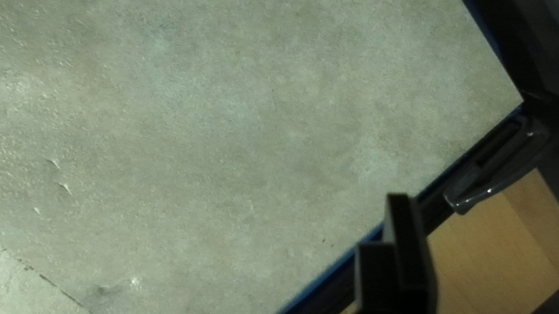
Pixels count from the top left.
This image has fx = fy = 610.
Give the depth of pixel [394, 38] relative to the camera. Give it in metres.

0.382 metres

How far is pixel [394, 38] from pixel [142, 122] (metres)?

0.161 metres

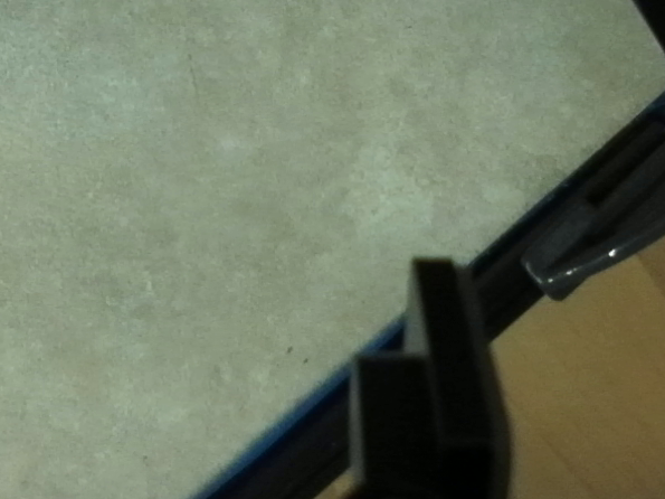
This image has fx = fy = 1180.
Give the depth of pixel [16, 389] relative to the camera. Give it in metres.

0.388 metres

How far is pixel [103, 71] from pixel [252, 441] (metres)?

0.143 metres

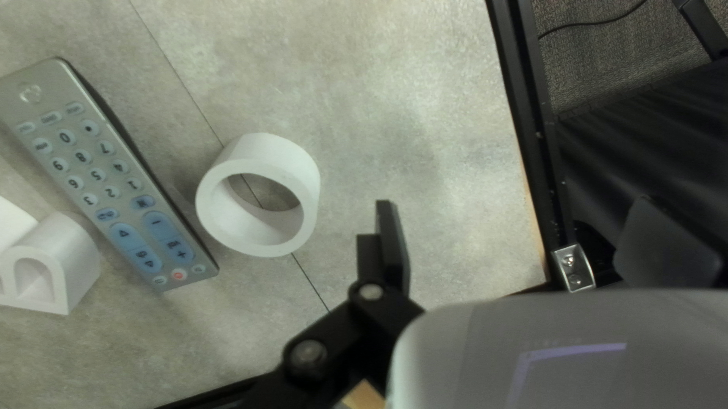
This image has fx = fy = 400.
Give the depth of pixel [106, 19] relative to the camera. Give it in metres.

0.211 metres

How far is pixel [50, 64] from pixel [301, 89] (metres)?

0.120 metres

